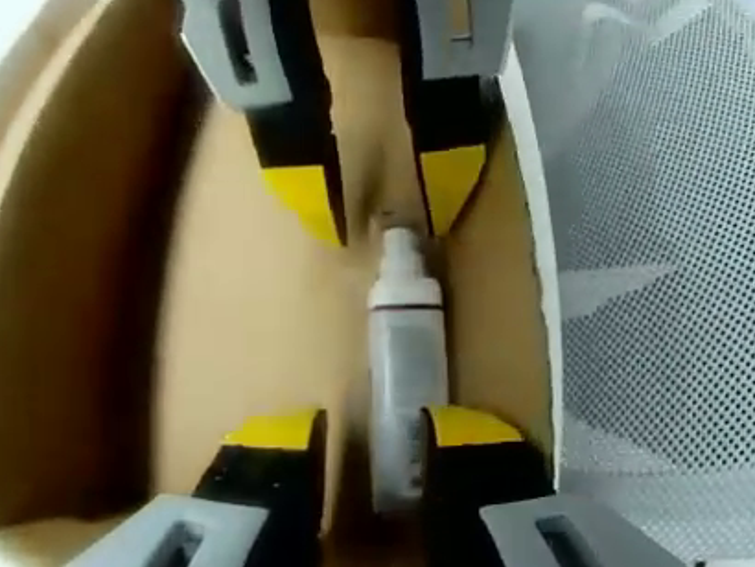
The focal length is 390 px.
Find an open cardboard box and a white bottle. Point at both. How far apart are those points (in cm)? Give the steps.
Open cardboard box: pixel (67, 277), depth ≈ 11.1 cm
White bottle: pixel (402, 378), depth ≈ 12.5 cm
Difference in the image plane ≈ 12.8 cm
Depth difference = 12.5 - 11.1 = 1.4 cm
Straight-line distance = √(difference in the image plane² + depth difference²) = √(12.8² + 1.4²) = 12.9 cm
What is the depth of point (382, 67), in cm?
21.9
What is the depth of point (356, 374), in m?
0.153
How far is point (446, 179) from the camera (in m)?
0.122
